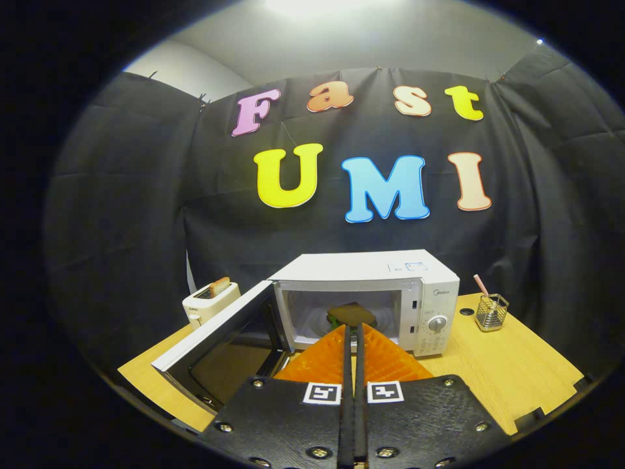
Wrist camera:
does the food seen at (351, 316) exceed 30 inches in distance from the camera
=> no
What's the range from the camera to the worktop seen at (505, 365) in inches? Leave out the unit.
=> 8.9
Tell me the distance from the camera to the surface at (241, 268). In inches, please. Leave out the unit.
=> 37.4
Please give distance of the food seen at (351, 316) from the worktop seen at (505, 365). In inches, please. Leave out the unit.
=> 17.1
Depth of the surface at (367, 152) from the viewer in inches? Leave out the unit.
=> 31.3
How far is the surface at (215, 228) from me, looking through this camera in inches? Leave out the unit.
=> 38.2
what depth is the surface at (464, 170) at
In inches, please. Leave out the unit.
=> 26.8
